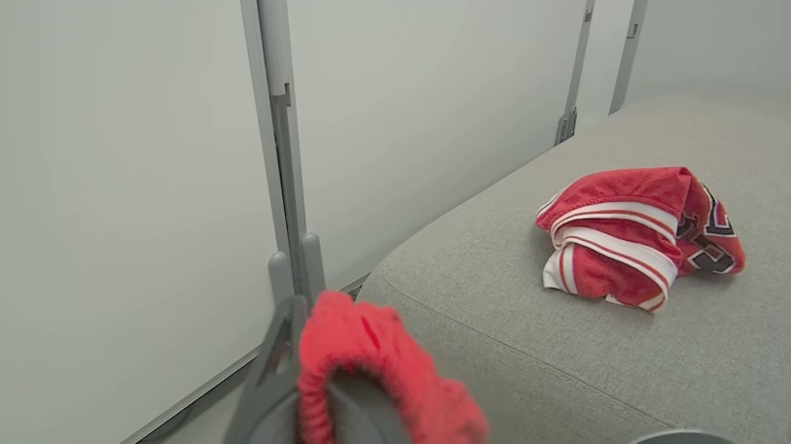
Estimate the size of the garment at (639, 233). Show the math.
True size ≈ 12.5 cm
Edges: (632, 169), (648, 310)
Apparent size = sqrt((648 - 632)^2 + (310 - 169)^2) = 142 px
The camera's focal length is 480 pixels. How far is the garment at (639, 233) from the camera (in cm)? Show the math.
Distance from the camera = focal length * true size / apparent size = 480 * 12.5 / 142 = 42.3 cm
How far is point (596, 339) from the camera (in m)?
0.412
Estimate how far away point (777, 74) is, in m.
1.008
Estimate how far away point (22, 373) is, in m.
0.557
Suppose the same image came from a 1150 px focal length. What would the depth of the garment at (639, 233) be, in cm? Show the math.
Distance from the camera = focal length * true size / apparent size = 1150 * 12.5 / 142 = 101.2 cm
